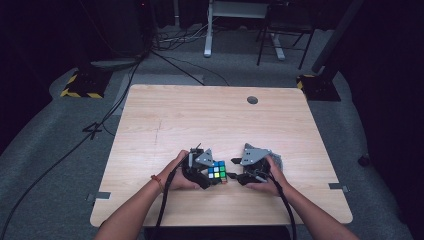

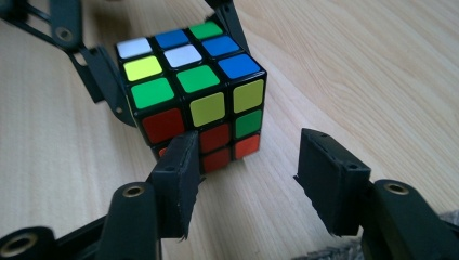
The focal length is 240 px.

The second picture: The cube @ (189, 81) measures 4.8 cm across.
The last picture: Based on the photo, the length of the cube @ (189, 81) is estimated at 7.3 cm.
